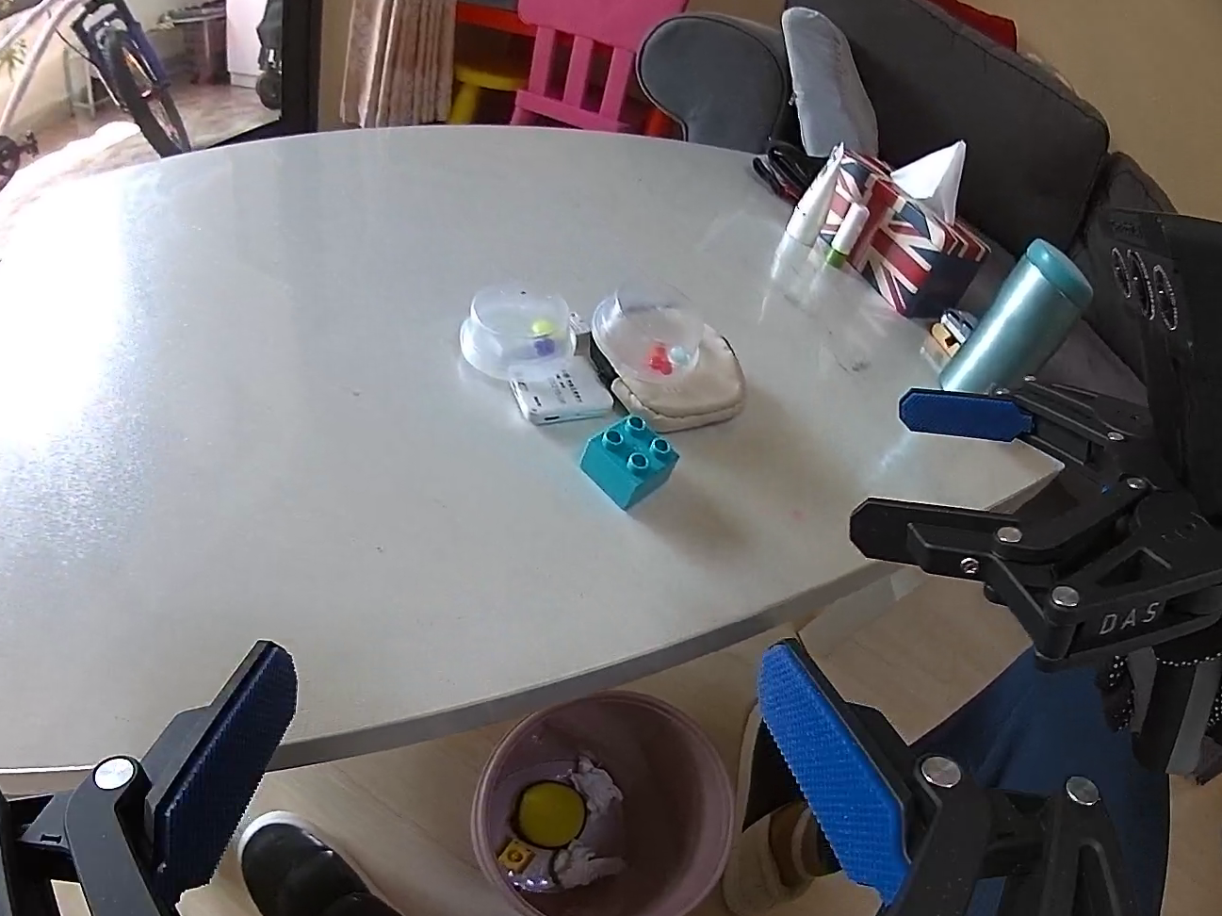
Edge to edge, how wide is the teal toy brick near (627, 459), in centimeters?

Roughly 3.5 cm

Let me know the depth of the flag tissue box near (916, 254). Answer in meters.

Roughly 0.406 m

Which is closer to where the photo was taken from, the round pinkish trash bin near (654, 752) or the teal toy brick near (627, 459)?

The teal toy brick

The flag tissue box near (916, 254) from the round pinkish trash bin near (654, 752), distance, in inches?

Roughly 20.8 in

